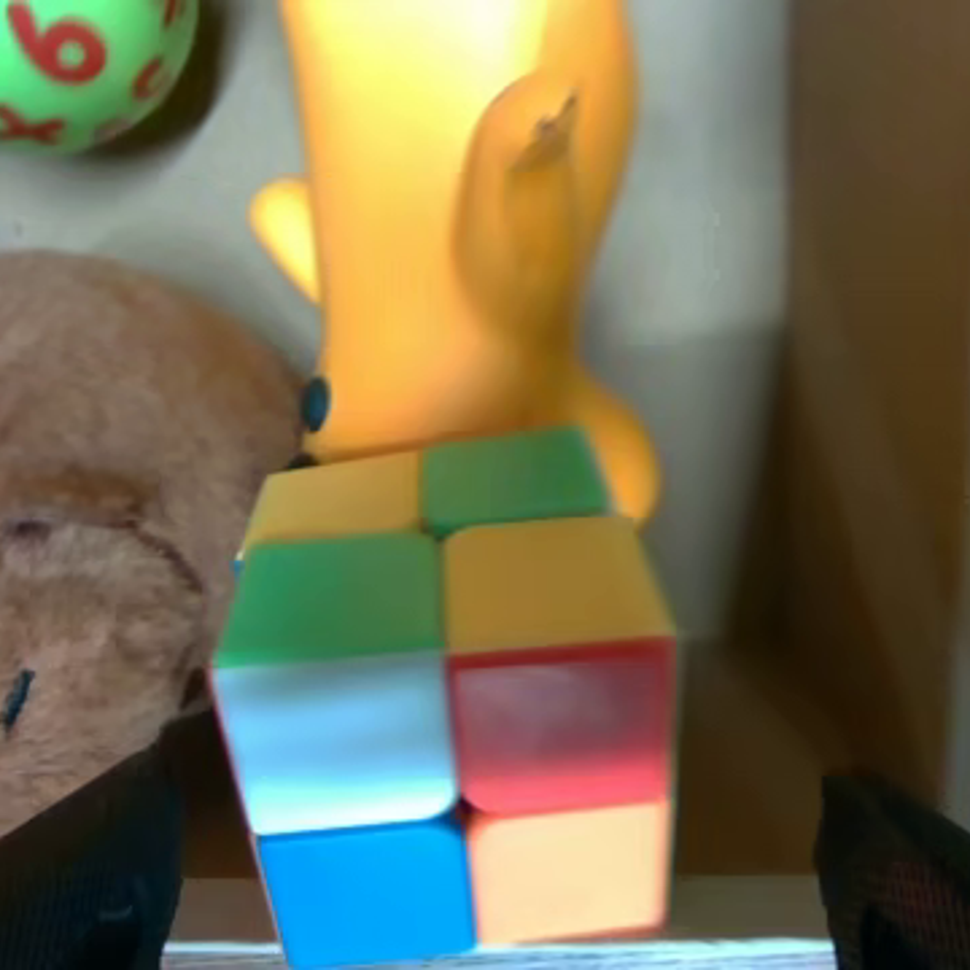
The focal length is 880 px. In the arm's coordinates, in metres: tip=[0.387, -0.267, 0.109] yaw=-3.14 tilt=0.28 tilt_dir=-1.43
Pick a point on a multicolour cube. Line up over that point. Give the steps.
Multicolour cube: at (454, 704)
Where the gripper would land: (499, 793)
Offset right in the image: about -0.004 m
Offset up in the image: about 0.012 m
Image right, in the arm's axes = (cos(yaw), sin(yaw)) = (cos(-3.14), sin(-3.14)) = (-1.000, -0.002)
Image up, in the arm's axes = (-sin(yaw), cos(yaw)) = (0.002, -1.000)
Move = offset right * image right + offset up * image up = -0.004 * (-1.000, -0.002) + 0.012 * (0.002, -1.000) = (0.004, -0.012) m
Goal = tip + move = (0.387, -0.267) + (0.004, -0.012) = (0.391, -0.279) m
Distance to move = sqrt(0.004^2 + (-0.012)^2) = 0.013 m
Lined up before the move (within 0.02 m)? 0.013 < 0.02, so yes
